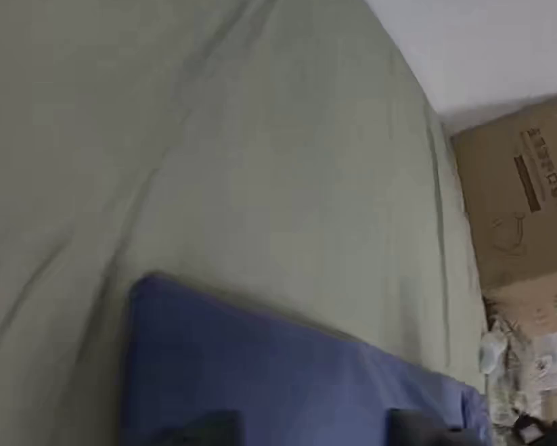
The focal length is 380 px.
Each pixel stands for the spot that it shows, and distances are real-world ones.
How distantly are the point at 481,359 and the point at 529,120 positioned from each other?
833 mm

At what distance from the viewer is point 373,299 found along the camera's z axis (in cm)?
35.8

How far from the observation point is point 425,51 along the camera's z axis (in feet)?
3.269

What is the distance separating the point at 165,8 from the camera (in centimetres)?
24.7

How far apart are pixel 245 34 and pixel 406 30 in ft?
2.688

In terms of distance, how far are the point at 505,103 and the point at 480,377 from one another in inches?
35.82

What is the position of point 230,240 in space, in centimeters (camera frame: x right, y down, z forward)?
(-2.9, 1.0, 23.0)

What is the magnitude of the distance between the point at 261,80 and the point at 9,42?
0.688 feet

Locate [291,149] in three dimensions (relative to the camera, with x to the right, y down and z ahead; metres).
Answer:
(0.010, -0.062, 0.320)

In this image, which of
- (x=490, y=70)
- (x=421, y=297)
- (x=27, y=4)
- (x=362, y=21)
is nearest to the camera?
(x=27, y=4)

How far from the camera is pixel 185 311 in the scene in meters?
0.181

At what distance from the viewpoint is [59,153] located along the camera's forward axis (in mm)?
158

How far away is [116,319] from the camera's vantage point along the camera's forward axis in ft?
0.512

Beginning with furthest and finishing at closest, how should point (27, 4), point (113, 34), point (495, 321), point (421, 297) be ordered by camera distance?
point (495, 321) → point (421, 297) → point (113, 34) → point (27, 4)

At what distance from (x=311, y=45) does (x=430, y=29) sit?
2.300 ft

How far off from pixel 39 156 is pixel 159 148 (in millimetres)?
71

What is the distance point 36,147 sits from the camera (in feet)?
0.490

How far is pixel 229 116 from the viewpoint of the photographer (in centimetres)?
26.8

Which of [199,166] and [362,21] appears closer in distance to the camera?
[199,166]

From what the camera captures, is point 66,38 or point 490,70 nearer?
point 66,38

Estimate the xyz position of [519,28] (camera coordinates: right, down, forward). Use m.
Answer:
(0.668, -0.577, 0.871)

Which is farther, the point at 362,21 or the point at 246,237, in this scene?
the point at 362,21

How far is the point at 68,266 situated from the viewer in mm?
146
